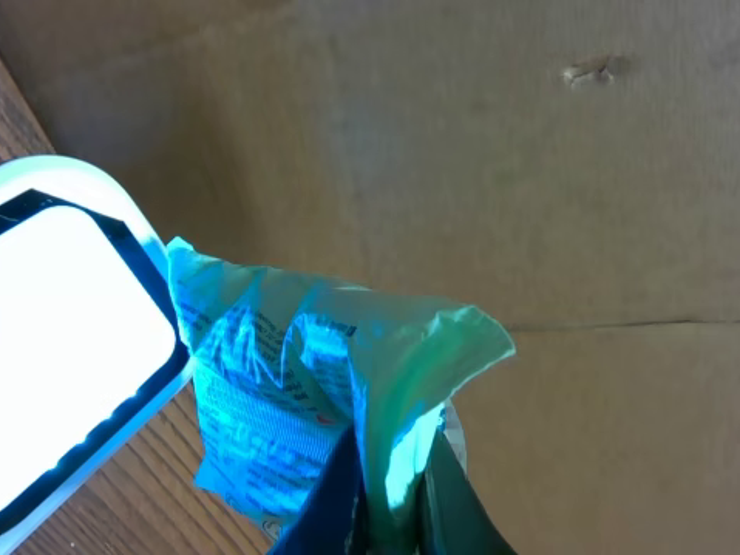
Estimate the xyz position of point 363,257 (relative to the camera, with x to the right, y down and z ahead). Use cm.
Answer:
(-0.2, -0.9, 22.5)

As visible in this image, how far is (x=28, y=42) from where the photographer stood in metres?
0.218

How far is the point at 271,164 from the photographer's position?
0.710 feet

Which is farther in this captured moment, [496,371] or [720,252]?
[496,371]

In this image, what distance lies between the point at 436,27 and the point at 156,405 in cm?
15.5

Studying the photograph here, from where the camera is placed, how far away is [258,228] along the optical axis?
0.776 feet

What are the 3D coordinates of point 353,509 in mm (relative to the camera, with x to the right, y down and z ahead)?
(-2, 30, 65)

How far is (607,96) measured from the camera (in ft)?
0.517

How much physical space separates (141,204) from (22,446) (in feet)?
0.473

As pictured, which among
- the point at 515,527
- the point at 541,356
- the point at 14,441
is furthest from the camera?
the point at 515,527

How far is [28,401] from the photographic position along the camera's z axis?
13.7 centimetres

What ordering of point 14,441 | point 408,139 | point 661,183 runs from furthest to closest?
1. point 408,139
2. point 661,183
3. point 14,441

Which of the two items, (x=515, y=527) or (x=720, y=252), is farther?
(x=515, y=527)

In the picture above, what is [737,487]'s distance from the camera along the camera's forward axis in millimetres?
219

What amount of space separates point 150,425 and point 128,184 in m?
0.120

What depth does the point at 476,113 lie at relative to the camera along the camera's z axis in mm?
175

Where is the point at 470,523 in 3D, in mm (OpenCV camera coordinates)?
(12, 30, 60)

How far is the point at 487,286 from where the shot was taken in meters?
0.210

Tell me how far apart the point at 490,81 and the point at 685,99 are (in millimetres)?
61

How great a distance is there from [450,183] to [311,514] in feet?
0.492

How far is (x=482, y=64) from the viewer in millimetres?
166

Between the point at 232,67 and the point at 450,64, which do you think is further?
the point at 232,67

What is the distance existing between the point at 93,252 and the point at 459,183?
125 mm
